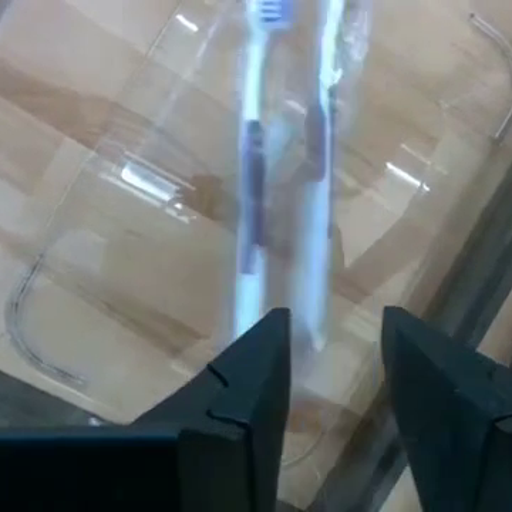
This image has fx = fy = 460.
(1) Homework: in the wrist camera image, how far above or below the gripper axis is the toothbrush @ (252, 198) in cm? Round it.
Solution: Up 1 cm.
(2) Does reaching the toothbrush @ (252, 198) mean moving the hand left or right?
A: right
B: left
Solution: B
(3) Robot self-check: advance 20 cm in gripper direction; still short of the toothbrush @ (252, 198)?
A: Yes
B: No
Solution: B
